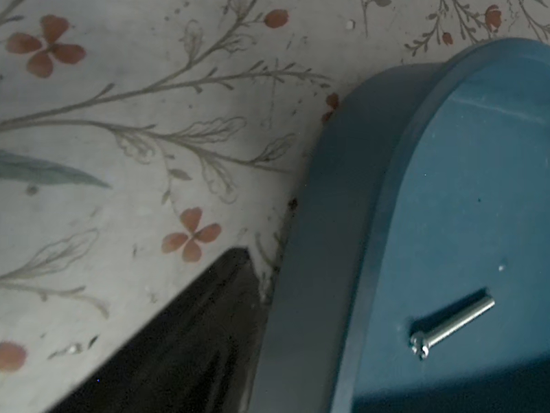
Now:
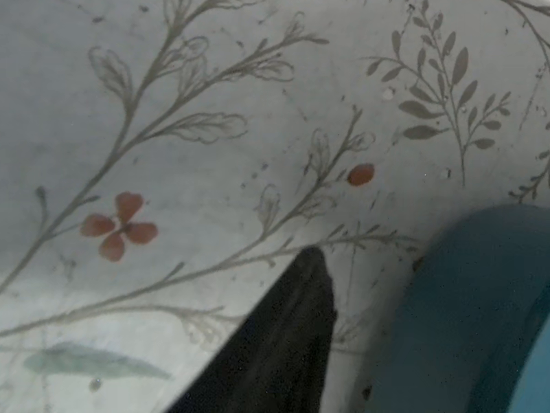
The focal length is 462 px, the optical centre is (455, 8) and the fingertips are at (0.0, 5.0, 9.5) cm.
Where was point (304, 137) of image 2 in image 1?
out of view
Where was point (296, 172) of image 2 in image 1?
[216, 11]
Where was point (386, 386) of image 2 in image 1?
[309, 198]
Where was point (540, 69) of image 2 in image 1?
out of view
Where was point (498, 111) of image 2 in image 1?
out of view
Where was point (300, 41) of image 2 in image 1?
out of view
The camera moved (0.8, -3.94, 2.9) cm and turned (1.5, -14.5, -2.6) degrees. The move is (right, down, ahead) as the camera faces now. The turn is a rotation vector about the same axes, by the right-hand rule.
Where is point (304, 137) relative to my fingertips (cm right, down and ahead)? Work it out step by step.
Match in image 1: out of view, so can't triangulate
Depth by eye ~ 12.7 cm
Right of the camera ~ -4.2 cm
Down from the camera ~ 3.3 cm
Offset = (right, down, depth) - fingertips = (-4.2, 3.3, 12.7) - (0.0, 5.0, 9.5) = (-4.2, -1.7, 3.2) cm
Between the fingers? no
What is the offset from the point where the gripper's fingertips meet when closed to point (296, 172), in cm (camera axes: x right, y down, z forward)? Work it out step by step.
Match in image 1: (216, 11)
Lens distortion: small
Corrected for the turn = (216, 11) rotated by (-1.5, 14.5, 2.6) degrees = (349, 15)
Shift in y = 15 - 172 = -157 px
Pixels from centre = 15 - 8 = 7 px
Depth = (focal length * move down - pixels from centre * move ahead) / shift = (462 * (-3.94) - 7 * 2.9) / (-157) = (-1820.28 - 20.3) / (-157) = -1840.58 / (-157) = 11.7 cm
Right of the camera ~ -4.0 cm
Down from the camera ~ 3.9 cm
Offset = (right, down, depth) - fingertips = (-4.0, 3.9, 11.7) - (0.0, 5.0, 9.5) = (-4.0, -1.1, 2.2) cm
Between the fingers? no
